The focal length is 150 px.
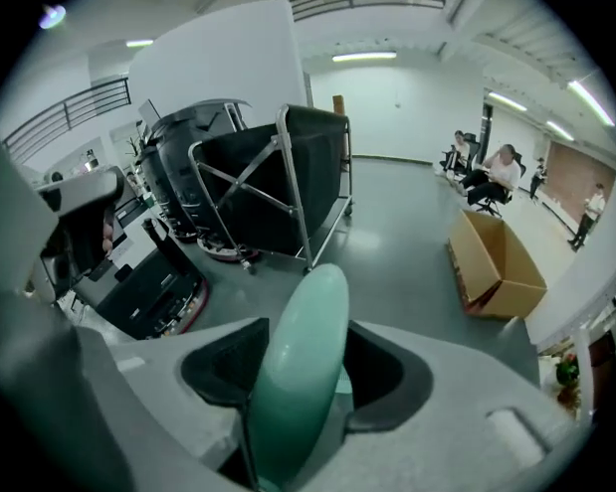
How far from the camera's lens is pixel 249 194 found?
1.762ft

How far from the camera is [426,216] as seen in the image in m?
1.218

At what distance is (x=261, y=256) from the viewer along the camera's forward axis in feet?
3.559

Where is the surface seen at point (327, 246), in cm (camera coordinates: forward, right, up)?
(107.2, 14.3, 0.0)

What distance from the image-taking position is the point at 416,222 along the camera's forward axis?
116.5 centimetres

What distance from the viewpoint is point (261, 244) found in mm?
772

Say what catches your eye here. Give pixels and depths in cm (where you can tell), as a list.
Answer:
- green handle [299,368]
- black folding cart [276,179]: 46.0 cm

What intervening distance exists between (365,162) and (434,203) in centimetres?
199.3

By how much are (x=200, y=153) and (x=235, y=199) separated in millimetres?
266

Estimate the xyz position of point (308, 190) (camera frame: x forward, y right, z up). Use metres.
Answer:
(0.547, 0.004, 0.211)

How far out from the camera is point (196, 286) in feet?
2.542

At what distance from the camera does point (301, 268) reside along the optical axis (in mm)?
960

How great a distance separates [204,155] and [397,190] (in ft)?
6.561

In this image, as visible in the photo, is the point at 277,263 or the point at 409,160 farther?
the point at 409,160

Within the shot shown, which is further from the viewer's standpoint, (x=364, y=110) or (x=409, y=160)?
(x=409, y=160)

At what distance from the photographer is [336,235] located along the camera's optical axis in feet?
3.791

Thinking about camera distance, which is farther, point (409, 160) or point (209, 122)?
point (409, 160)

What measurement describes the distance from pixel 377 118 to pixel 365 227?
3157mm
